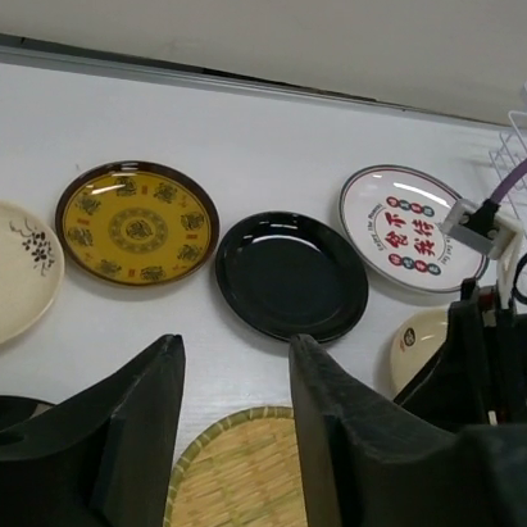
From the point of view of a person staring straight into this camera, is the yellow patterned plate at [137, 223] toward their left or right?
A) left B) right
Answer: B) right
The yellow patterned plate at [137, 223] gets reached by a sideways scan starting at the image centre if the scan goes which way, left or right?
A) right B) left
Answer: B) left
